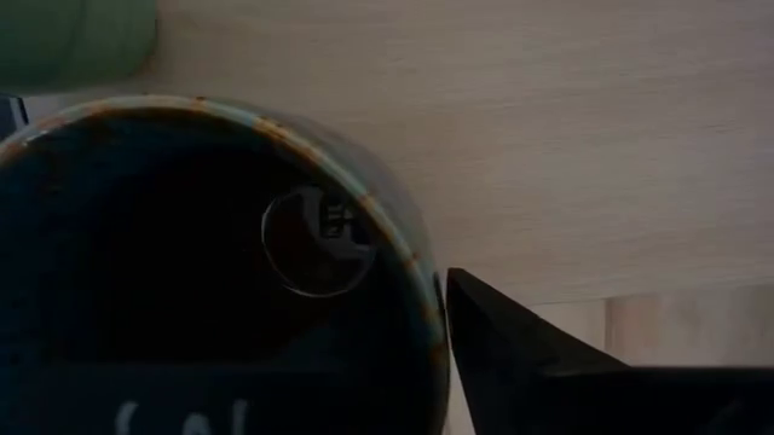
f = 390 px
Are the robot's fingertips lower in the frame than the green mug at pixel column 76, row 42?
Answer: Yes
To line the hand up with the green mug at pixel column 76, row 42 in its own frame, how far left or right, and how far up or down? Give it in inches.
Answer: Left: 4.5 in, then up: 2.6 in
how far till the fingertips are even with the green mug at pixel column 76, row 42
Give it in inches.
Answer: About 1.7 in
